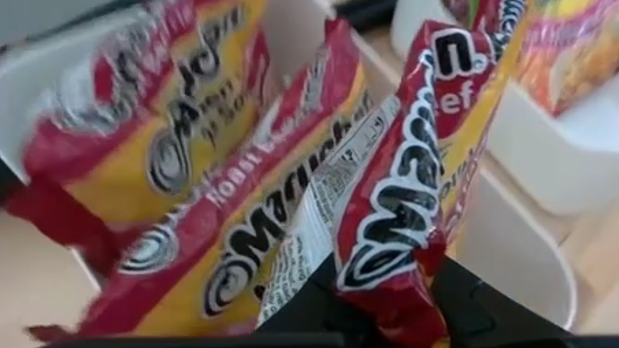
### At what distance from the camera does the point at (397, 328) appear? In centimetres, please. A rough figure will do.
7

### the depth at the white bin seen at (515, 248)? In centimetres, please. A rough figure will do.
18

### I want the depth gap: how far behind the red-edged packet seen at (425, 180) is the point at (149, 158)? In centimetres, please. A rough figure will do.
6

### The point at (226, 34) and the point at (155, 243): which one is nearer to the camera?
point at (155, 243)

